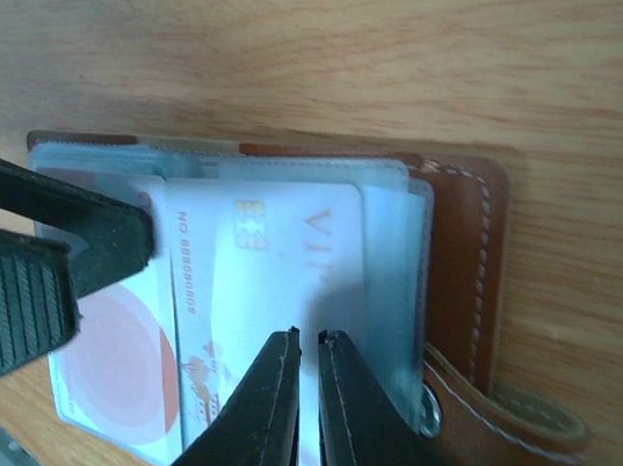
how far up or down should you move the gripper, in its own frame, to line up on the white credit card at x=282, y=241, in centimeters? Answer in a sentence.
Answer:
In the wrist view, the vertical jog that puts the tool tip in line with the white credit card at x=282, y=241 is 2.0 cm up.
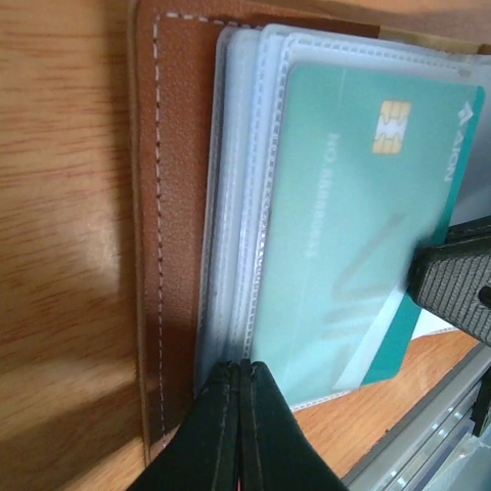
how far up or down should you move the gripper, in its own frame, to line up on the teal card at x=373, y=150, in centimeters? Answer in a sentence.
Answer:
In the wrist view, the vertical jog that puts the tool tip in line with the teal card is 5.2 cm up.
